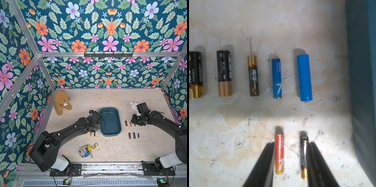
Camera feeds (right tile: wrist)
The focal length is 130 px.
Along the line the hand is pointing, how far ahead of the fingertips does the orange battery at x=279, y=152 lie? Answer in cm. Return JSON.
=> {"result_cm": 3.2}
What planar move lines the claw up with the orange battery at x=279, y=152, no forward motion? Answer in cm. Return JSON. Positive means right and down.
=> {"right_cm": -1.7, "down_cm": 5.2}
